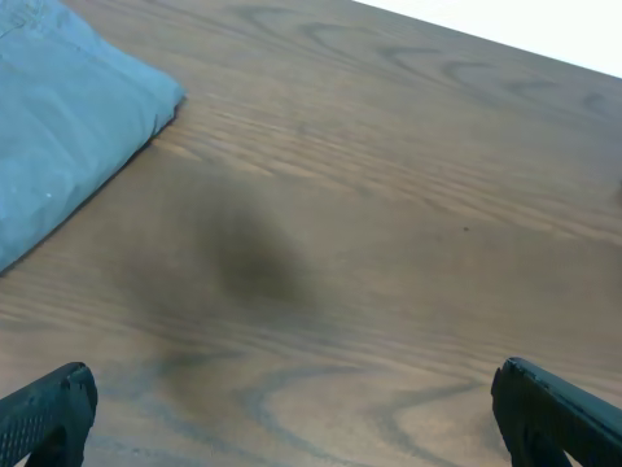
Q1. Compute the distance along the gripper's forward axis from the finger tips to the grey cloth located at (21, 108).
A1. 0.281 metres.

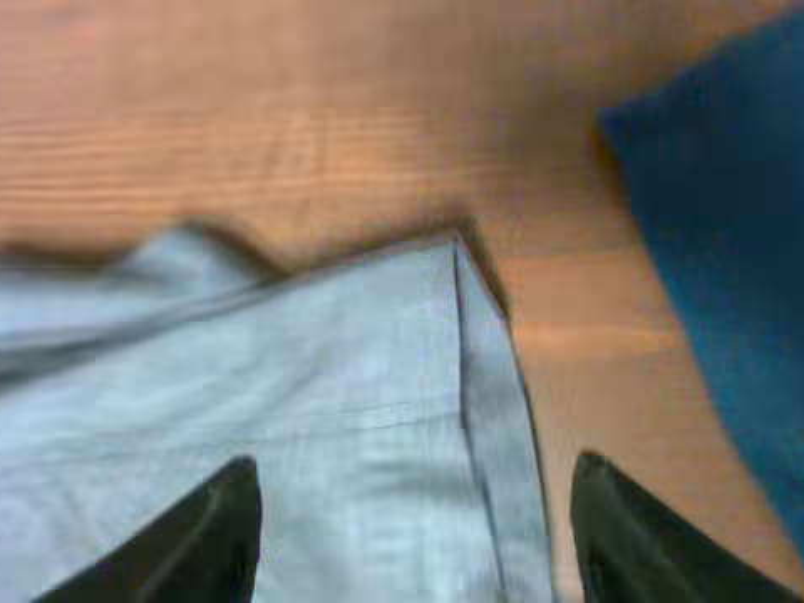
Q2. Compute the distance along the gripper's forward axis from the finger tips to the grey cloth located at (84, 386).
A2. 0.142 metres.

